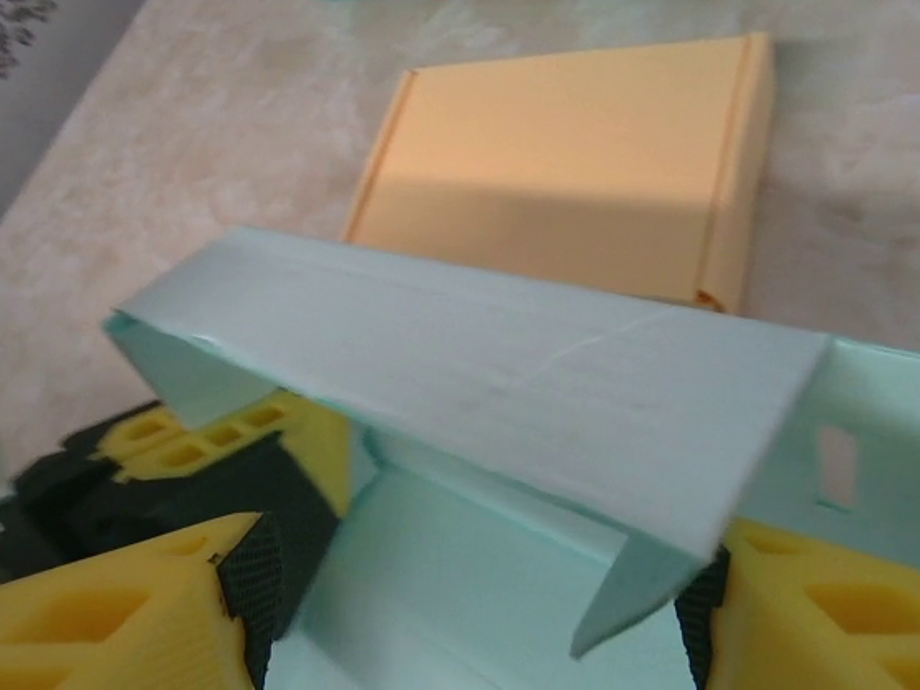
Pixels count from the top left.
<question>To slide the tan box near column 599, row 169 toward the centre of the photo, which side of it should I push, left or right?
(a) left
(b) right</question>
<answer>(b)</answer>
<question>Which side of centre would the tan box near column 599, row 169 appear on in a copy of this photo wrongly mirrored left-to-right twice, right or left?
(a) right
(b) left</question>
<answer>(a)</answer>
